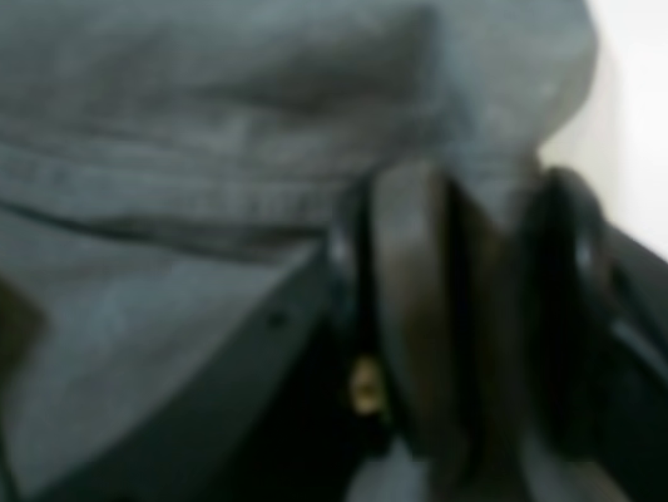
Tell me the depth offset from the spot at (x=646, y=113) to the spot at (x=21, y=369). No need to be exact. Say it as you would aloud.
Three centimetres.
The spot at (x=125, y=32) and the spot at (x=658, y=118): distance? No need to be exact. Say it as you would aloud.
Nine centimetres.
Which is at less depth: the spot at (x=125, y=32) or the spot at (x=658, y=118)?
The spot at (x=658, y=118).
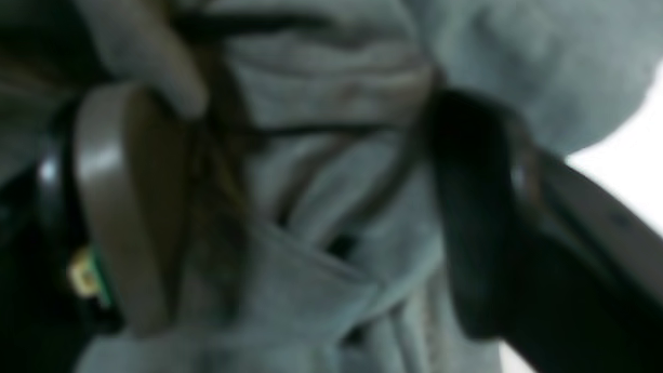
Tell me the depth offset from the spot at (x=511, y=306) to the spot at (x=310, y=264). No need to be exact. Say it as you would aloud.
Two centimetres.
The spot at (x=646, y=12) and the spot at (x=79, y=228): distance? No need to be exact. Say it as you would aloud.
Ten centimetres.
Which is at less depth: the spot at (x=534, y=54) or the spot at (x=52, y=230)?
The spot at (x=52, y=230).
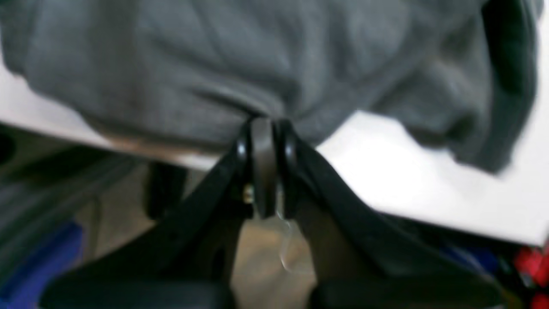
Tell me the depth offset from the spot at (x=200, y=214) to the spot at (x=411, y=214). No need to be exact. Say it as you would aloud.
Eight centimetres.
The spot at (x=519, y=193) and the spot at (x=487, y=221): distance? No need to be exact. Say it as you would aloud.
Three centimetres.
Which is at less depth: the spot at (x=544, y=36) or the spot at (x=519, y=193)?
The spot at (x=544, y=36).
